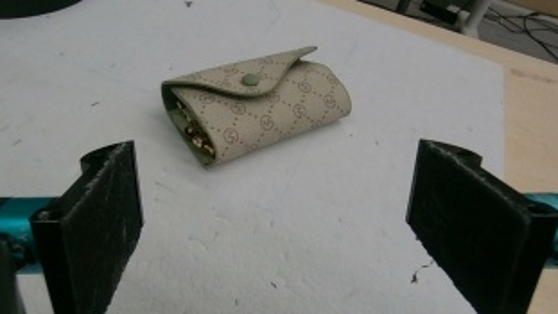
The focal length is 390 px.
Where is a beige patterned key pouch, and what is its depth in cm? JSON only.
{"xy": [239, 104], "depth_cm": 21.8}
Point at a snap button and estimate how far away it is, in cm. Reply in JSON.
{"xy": [250, 79], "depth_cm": 22.2}
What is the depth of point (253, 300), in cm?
17.4
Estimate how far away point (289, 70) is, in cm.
24.3
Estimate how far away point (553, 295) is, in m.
0.198
